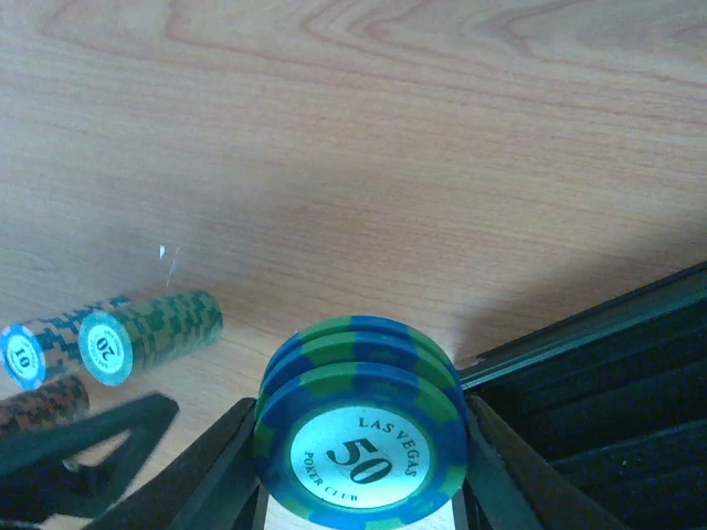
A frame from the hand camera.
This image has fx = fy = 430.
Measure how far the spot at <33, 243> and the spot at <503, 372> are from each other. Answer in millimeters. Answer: Roughly 346 mm.
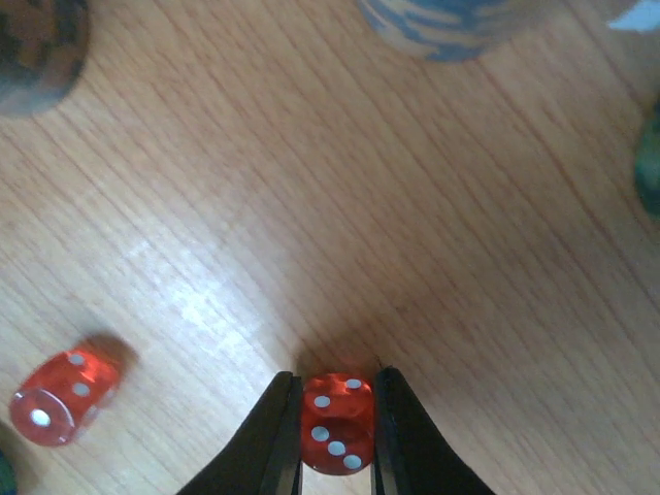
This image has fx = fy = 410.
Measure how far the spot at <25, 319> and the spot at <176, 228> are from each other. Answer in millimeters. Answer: Roughly 50 mm.
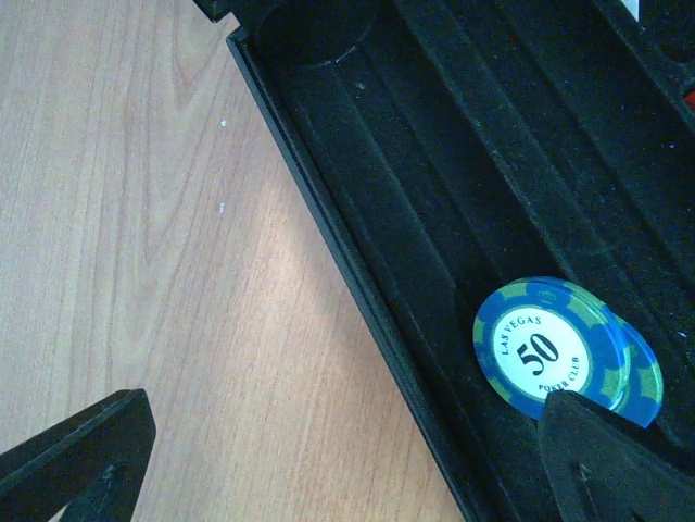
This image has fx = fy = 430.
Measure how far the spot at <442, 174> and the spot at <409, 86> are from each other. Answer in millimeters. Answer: Roughly 33 mm.
